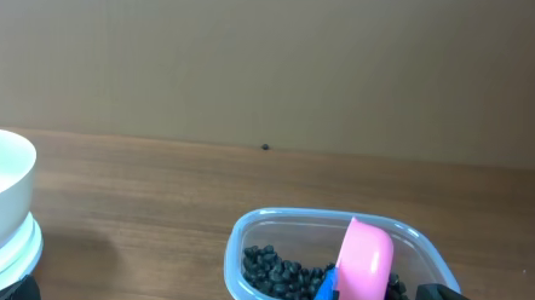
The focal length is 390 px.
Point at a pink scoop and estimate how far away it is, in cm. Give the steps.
Position in the image: (363, 265)
Opposite edges: (338, 261), (389, 272)
Apparent span = sqrt((389 - 338)^2 + (272 - 261)^2) = 52 px
True span: about 3.6 cm
Distance from the camera = focal length * true span / apparent span = 390 * 3.6 / 52 = 27.0 cm
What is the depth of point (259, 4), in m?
0.544
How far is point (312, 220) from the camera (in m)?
0.338
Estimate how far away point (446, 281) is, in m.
0.272
